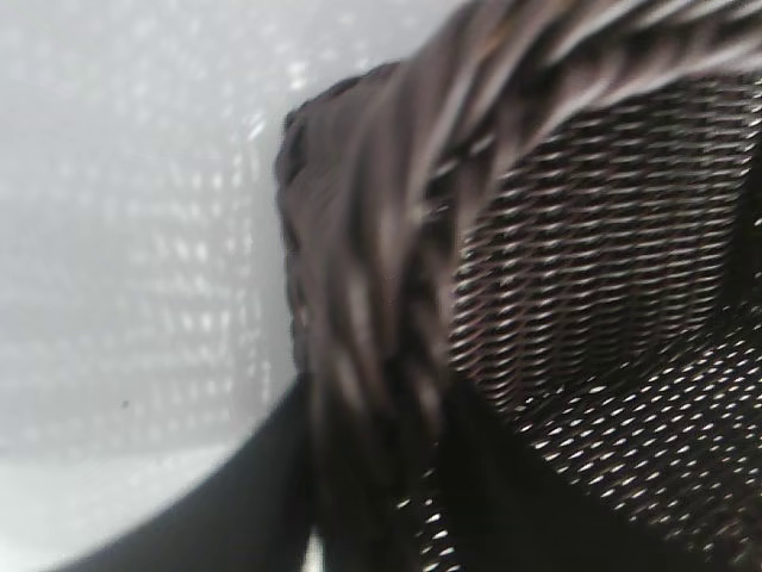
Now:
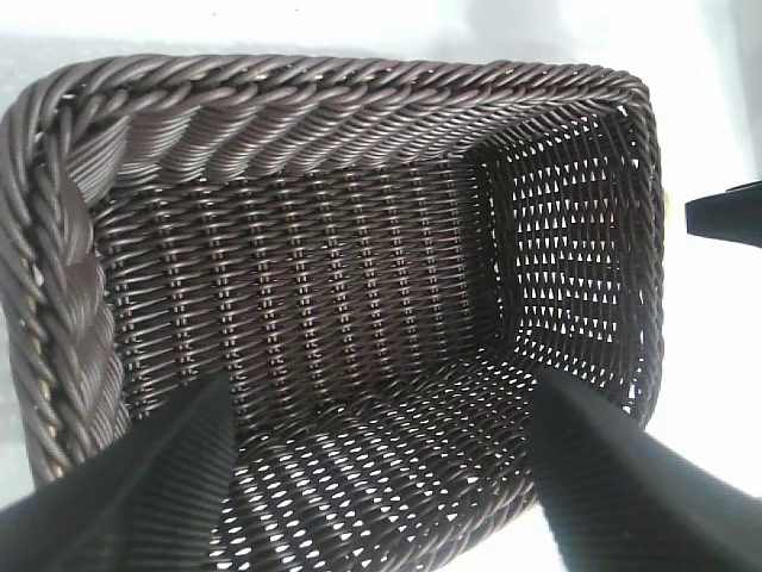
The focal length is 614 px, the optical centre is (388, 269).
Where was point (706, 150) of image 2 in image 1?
out of view
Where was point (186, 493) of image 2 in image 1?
on the gripper
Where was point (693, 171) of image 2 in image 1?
out of view
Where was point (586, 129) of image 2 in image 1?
out of view
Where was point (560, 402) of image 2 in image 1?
on the gripper
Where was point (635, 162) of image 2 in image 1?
out of view
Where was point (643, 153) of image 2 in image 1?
out of view
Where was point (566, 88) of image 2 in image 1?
out of view
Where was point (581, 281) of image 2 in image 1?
out of view
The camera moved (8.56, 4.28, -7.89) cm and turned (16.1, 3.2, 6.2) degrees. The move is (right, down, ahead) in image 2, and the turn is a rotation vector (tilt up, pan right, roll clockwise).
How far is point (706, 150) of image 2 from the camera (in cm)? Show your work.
In image 1: out of view, so can't triangulate
Depth by eye ≈ 51.0 cm
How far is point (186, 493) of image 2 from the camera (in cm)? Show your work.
In image 1: it moves with the camera, so can't triangulate
Depth by eye ≈ 7.0 cm
